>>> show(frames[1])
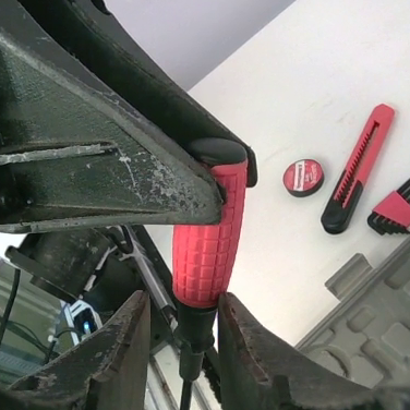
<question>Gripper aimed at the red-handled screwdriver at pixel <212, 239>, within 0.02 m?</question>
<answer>No.</answer>
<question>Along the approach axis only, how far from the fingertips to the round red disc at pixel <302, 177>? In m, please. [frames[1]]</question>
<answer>0.27</answer>
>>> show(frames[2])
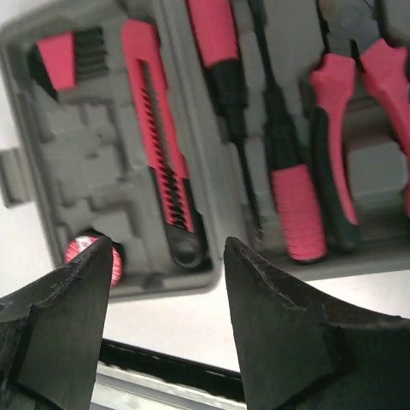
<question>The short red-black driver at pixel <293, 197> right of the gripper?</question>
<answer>Yes.</answer>
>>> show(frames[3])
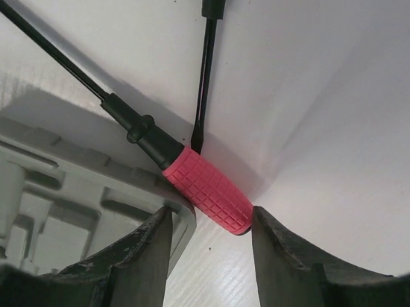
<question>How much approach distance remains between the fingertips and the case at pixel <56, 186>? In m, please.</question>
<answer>0.02</answer>
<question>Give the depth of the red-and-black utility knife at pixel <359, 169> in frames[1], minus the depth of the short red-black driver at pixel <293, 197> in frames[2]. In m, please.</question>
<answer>0.24</answer>
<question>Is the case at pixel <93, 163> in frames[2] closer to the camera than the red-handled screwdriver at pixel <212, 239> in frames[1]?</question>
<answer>No.</answer>
